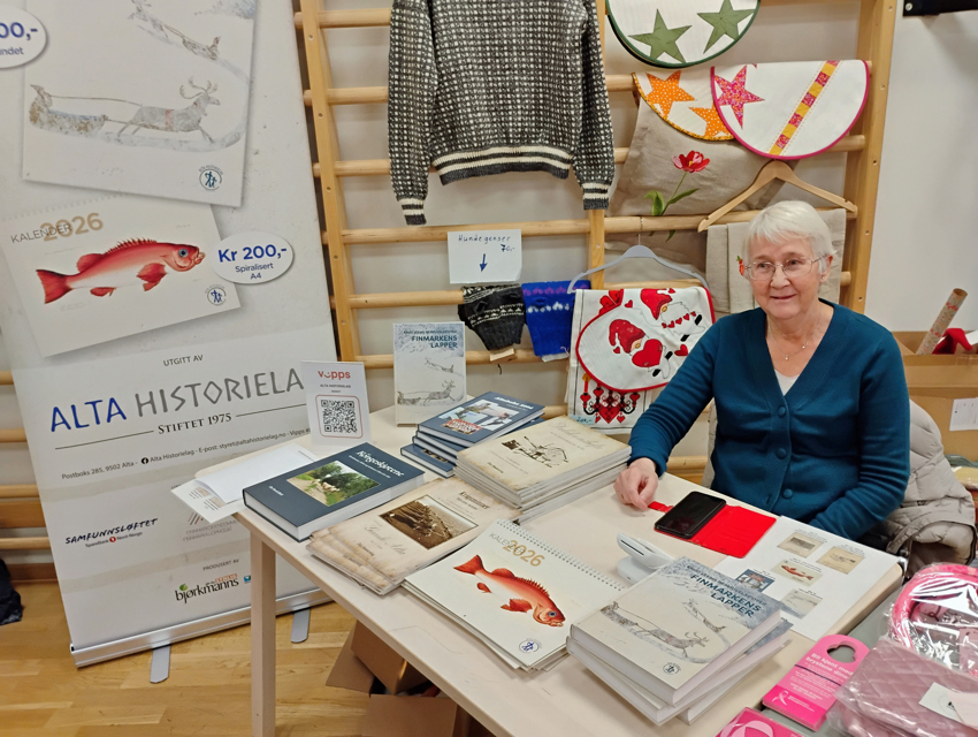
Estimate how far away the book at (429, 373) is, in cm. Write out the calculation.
Edge pixels: (417, 322), (417, 424)
Real size ~ 24.7 cm
Apparent size = 424 - 322 = 102 px
Focal length ~ 790 px
Depth = focal length * real size / apparent size = 790 * 24.7 / 102 = 191.3 cm
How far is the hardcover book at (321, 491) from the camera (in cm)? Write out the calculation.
Edge pixels: (266, 519), (410, 464)
Real size ~ 31.4 cm
Apparent size = sqrt((410 - 266)**2 + (519 - 464)**2) = 154 px
Depth = focal length * real size / apparent size = 790 * 31.4 / 154 = 161.1 cm
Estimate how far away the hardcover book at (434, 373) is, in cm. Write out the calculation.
Edge pixels: (418, 322), (418, 424)
Real size ~ 24.7 cm
Apparent size = 424 - 322 = 102 px
Depth = focal length * real size / apparent size = 790 * 24.7 / 102 = 191.3 cm
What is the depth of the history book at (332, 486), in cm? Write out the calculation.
Edge pixels: (265, 518), (408, 463)
Real size ~ 31.2 cm
Apparent size = sqrt((408 - 265)**2 + (518 - 463)**2) = 153 px
Depth = focal length * real size / apparent size = 790 * 31.2 / 153 = 161.1 cm
